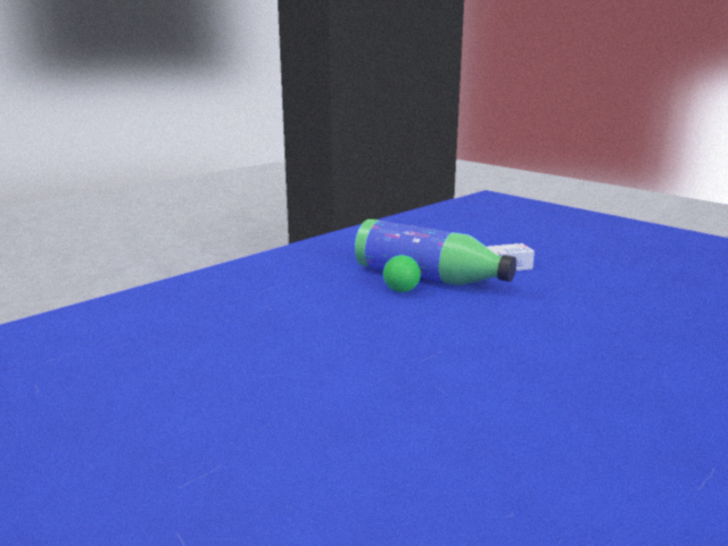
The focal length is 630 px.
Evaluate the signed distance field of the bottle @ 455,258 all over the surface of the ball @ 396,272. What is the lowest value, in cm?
0.5

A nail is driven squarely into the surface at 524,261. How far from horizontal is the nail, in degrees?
0

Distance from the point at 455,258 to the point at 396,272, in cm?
7.1

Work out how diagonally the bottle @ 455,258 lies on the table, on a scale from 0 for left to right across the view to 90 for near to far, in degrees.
31

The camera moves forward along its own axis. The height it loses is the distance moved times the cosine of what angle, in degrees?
69

